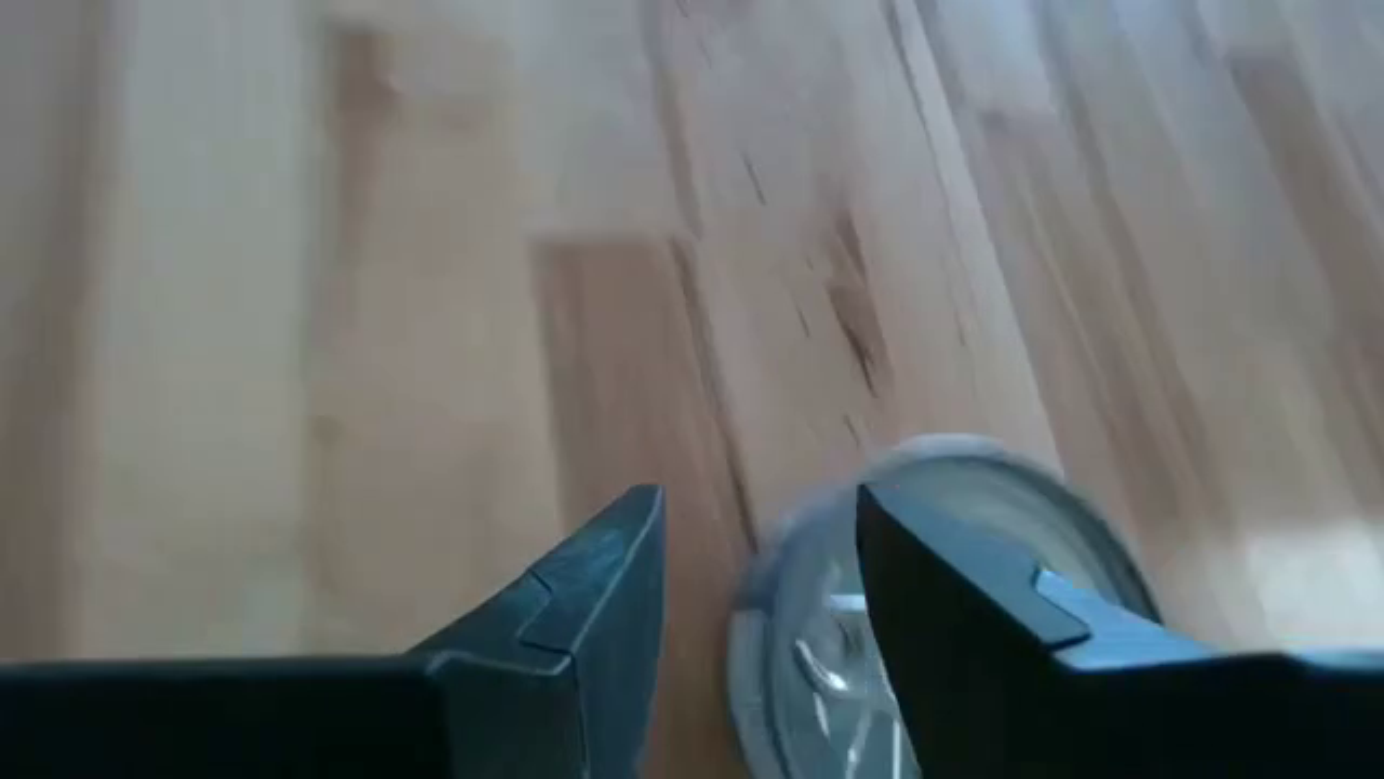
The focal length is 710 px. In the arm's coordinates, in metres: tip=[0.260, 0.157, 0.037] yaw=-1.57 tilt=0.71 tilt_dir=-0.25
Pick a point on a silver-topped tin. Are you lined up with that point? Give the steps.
Silver-topped tin: pixel (818, 613)
Going straight down, the gripper lands at: (705, 547)
Offset right in the picture ≈ 0.026 m
Offset up in the picture ≈ -0.014 m
Picture right, in the arm's axes = (cos(yaw), sin(yaw)) = (cos(-1.57), sin(-1.57)) = (0.001, -1.000)
Picture up, in the arm's axes = (-sin(yaw), cos(yaw)) = (1.000, 0.001)
Move = offset right × picture right + offset up × picture up = 0.026 × (0.001, -1.000) + (-0.014) × (1.000, 0.001) = (-0.014, -0.026) m
New position = tip + move = (0.260, 0.157) + (-0.014, -0.026) = (0.246, 0.131) m
Length of the move = √((-0.014)² + (-0.026)²) = 0.030 m
Lined up (within 0.02 m)? 0.030 ≥ 0.02, so no
